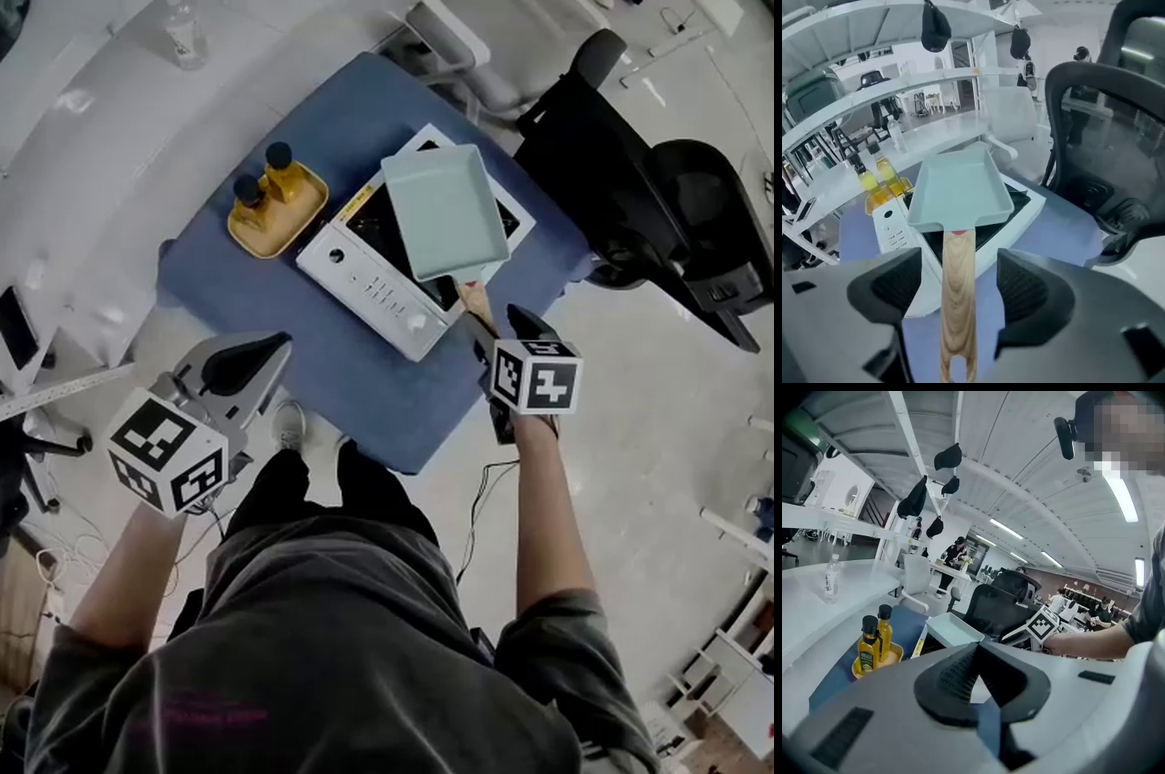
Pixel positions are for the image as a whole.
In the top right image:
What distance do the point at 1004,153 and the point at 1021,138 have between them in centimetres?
40.5

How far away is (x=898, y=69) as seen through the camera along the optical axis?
9.518 ft

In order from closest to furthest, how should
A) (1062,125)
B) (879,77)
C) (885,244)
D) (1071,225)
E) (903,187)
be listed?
1. (885,244)
2. (1062,125)
3. (1071,225)
4. (903,187)
5. (879,77)

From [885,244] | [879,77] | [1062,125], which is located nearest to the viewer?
[885,244]

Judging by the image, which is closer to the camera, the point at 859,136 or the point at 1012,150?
the point at 1012,150

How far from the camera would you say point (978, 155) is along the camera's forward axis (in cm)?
32.0

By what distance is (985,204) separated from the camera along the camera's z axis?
0.24 m

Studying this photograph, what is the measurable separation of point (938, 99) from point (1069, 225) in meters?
3.88

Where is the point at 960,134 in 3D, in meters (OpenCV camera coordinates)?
(-0.082, -0.383, 0.825)

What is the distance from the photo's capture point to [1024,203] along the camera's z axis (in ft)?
0.87

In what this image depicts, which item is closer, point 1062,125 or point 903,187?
point 1062,125

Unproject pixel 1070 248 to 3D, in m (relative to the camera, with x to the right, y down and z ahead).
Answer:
(0.226, 0.132, 0.259)

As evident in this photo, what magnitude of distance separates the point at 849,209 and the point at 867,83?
71.56 inches

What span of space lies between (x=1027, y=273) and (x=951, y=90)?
385.6 cm

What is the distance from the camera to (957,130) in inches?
34.88

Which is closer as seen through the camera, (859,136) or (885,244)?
(885,244)

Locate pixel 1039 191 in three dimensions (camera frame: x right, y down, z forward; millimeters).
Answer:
(201, 1, 384)

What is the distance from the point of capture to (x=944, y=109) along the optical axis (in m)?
3.16

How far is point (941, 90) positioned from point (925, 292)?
3.95 metres

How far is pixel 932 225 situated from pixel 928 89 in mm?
4009

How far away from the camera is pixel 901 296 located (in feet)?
0.20

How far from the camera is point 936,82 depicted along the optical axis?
0.54m

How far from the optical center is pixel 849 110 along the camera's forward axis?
1.165 feet
